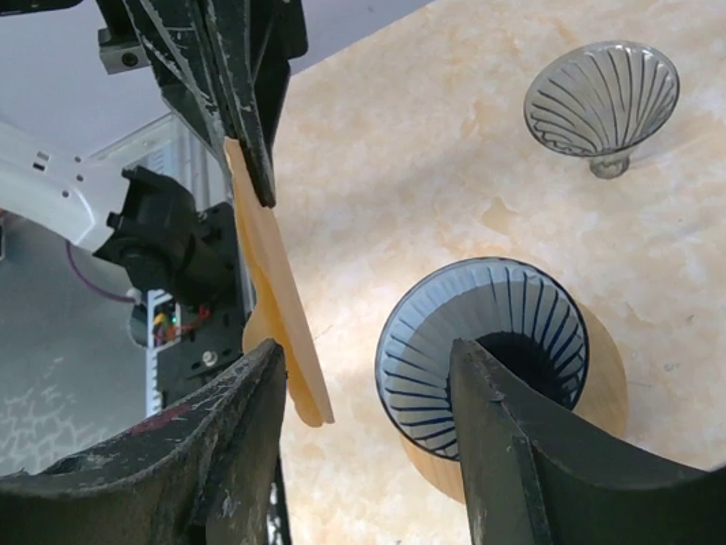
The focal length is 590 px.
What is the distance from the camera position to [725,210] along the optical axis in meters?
0.434

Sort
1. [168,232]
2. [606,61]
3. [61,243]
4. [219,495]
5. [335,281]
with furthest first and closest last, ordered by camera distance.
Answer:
[61,243]
[335,281]
[168,232]
[606,61]
[219,495]

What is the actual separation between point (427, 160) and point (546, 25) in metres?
0.192

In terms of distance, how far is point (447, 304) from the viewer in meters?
0.294

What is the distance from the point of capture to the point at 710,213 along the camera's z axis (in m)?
0.438

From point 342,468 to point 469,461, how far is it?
369 millimetres

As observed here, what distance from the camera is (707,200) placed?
17.43 inches

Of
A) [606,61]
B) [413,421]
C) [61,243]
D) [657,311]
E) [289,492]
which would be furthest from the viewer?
[61,243]

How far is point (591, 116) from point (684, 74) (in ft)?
0.349

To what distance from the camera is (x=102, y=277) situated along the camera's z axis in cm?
70.3

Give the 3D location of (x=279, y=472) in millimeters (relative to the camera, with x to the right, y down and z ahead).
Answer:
(-69, 166, 493)

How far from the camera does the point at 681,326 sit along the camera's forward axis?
410 millimetres

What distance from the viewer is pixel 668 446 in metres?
0.379

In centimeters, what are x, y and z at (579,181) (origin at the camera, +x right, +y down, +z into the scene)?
(18.7, -7.8, 49.9)

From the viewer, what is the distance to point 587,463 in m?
0.072

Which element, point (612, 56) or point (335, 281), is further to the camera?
point (335, 281)

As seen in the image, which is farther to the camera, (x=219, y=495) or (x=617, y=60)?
(x=617, y=60)

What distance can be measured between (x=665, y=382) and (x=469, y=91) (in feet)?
1.138

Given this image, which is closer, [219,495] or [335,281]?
[219,495]

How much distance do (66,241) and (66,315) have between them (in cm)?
12.0

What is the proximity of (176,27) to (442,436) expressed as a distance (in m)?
0.190

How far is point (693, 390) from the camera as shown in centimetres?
38.8

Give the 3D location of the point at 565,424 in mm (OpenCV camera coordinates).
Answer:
(31, 23, 90)
